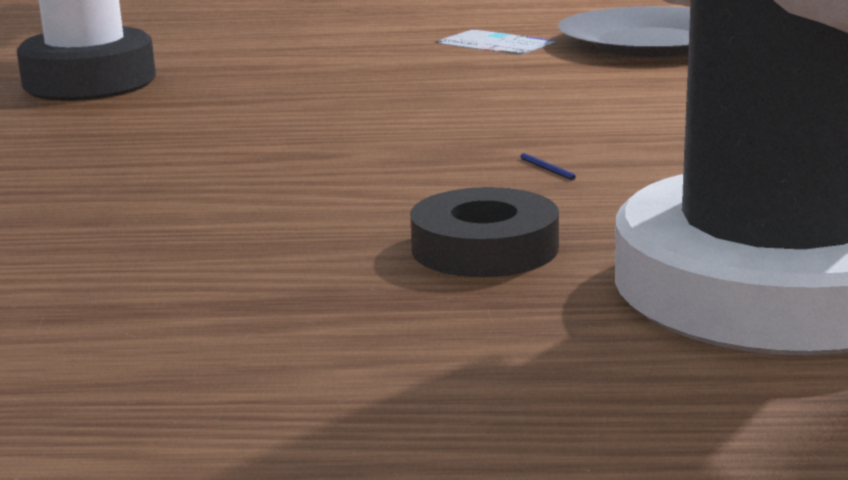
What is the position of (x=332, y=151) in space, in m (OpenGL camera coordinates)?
(-0.056, 0.054, -0.774)

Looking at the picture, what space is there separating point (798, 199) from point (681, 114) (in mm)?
324

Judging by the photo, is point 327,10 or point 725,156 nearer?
point 725,156

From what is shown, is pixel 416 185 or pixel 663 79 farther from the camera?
pixel 663 79

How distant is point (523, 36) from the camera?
1046 mm

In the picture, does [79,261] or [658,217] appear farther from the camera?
[79,261]

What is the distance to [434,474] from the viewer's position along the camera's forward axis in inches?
16.96

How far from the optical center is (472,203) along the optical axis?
24.68 inches

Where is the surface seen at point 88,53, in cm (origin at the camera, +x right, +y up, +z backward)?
(-23.6, 13.1, -89.5)

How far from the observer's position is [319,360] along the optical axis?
20.20 inches

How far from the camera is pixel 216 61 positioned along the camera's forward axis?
3.297 ft

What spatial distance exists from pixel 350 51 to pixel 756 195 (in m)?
0.562

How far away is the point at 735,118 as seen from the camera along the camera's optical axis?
0.505m

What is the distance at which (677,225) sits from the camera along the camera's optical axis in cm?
54.2

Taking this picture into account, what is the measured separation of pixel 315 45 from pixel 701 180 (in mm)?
572

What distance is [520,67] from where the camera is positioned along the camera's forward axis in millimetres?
953

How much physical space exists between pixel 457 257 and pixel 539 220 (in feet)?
0.146
